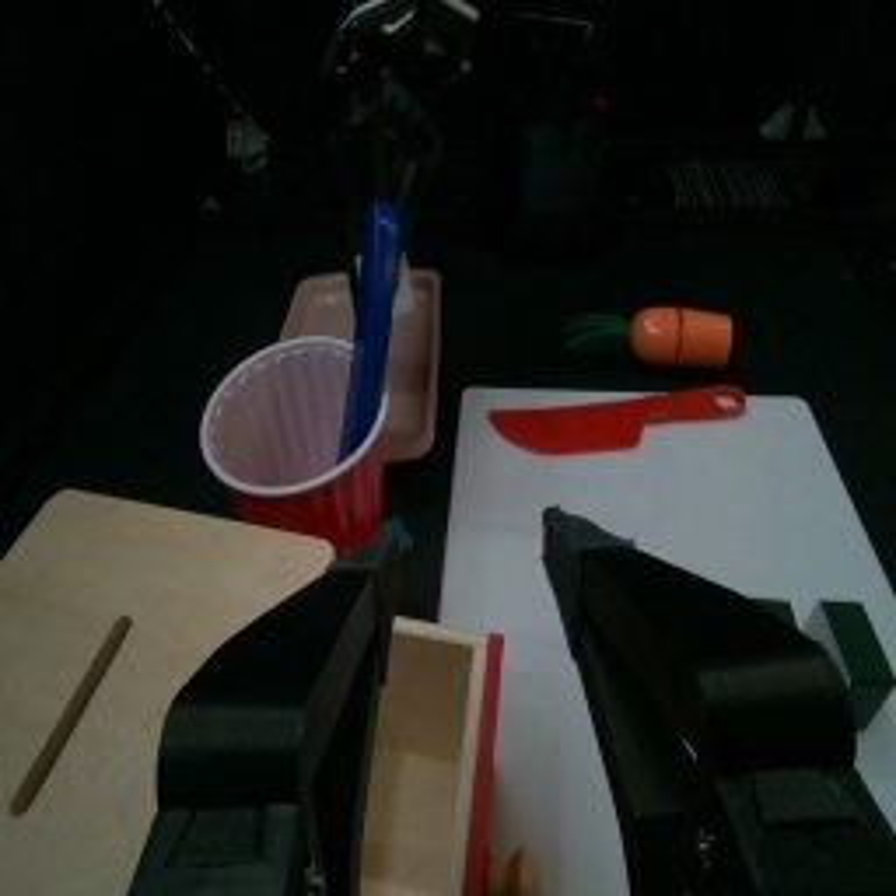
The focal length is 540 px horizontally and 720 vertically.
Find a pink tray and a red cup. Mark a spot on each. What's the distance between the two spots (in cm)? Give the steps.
Pink tray: pixel (323, 306), depth ≈ 51.7 cm
Red cup: pixel (271, 432), depth ≈ 31.4 cm
Gap in the image plane ≈ 9.9 cm
Depth gap = 51.7 - 31.4 = 20.3 cm
Distance = sqrt(gap in the image plane^2 + depth gap^2) = sqrt(9.9^2 + 20.3^2) = 22.6 cm
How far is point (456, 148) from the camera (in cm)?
67.7
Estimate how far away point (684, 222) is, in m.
0.55
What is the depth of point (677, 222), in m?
0.55
